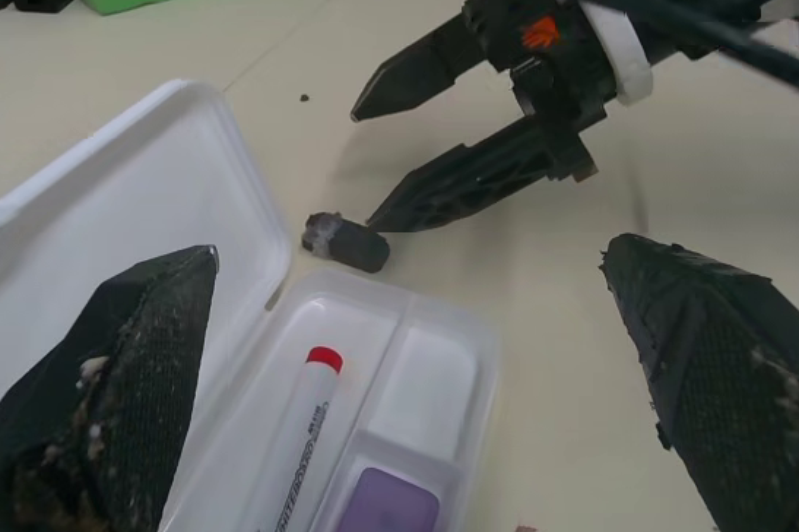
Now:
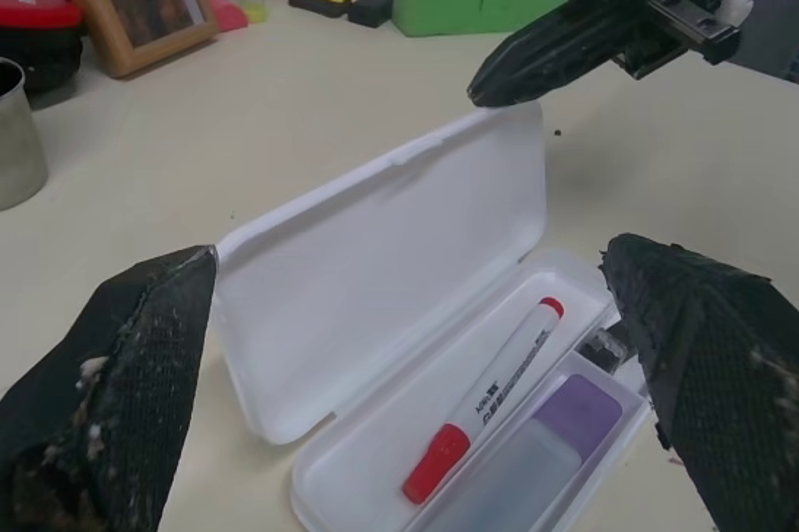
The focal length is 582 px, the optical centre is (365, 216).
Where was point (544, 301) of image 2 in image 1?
[312, 357]
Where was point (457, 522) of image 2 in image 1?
out of view
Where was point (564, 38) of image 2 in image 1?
moved
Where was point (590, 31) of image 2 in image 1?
moved
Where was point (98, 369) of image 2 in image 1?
on the gripper
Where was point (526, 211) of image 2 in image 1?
[258, 235]
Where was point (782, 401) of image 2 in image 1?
on the gripper
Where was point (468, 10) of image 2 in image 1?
out of view
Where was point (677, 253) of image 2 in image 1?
on the gripper
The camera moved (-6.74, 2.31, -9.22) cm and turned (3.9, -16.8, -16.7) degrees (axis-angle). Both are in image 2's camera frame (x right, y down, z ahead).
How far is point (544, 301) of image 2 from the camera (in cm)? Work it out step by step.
Match in image 1: (312, 357)
Lens distortion: small
Without the rotation = (312, 357) rotated by (-3.9, 16.8, 16.7) degrees = (437, 404)
Disparity in x = 437 − 544 = -107 px
Pixels from centre = 437 − 365 = 72 px
Depth = (focal length × move right − pixels from centre × move ahead) ÷ disparity = (582 × (-6.74) − 72 × (-9.22)) ÷ (-107) = (-3922.68 − (-663.84)) ÷ (-107) = -3258.84 ÷ (-107) = 30.5 cm
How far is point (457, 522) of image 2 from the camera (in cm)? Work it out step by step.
Match in image 1: out of view, so can't triangulate
Estimated depth ≈ 22.1 cm
